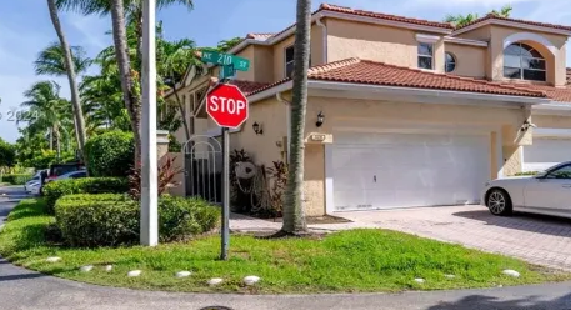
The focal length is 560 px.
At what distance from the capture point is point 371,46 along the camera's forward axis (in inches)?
648

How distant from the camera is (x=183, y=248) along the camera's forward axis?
356 inches

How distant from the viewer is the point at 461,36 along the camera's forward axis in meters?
20.0

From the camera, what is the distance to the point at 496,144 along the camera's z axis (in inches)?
574

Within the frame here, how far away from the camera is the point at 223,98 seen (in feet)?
26.1

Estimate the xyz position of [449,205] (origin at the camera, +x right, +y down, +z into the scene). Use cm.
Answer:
(431, 134, 1431)

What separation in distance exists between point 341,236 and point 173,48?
19.7 meters

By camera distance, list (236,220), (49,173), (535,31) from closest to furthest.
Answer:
(236,220)
(535,31)
(49,173)

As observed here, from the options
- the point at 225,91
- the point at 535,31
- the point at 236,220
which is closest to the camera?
the point at 225,91

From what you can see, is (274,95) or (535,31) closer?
(274,95)

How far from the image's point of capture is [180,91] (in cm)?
2618

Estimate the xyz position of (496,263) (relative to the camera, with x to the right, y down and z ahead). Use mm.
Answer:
(2863, 1472, 7327)

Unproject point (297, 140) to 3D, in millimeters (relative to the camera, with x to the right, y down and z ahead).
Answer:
(253, -250, 9538)

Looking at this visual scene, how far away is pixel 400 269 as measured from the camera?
7154mm

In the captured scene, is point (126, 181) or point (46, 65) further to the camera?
point (46, 65)

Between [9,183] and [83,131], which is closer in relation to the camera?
[83,131]

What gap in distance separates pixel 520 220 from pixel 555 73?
35.8ft

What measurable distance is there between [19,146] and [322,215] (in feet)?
211

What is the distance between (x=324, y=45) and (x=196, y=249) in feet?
28.6

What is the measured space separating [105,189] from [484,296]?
11952mm

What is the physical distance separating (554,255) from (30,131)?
68.9 metres

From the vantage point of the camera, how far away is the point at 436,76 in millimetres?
15100

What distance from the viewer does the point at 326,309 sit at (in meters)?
5.79
